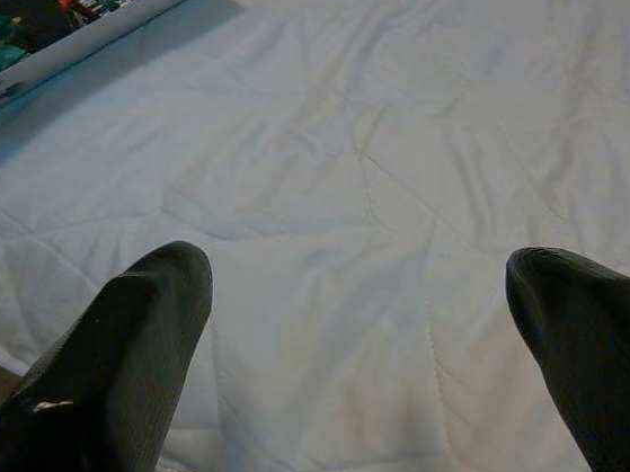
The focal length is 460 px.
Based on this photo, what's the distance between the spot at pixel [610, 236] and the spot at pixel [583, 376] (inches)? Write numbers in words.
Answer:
nine inches
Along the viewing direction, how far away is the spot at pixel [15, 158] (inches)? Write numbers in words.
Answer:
ten inches
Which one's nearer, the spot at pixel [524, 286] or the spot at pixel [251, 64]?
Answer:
the spot at pixel [524, 286]
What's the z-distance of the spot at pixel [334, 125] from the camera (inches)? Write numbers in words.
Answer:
eleven inches
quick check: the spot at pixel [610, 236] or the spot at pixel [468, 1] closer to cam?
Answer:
the spot at pixel [610, 236]
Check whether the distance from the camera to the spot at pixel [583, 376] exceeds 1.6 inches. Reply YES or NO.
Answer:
YES
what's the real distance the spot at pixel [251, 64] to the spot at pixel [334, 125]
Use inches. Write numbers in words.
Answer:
three inches
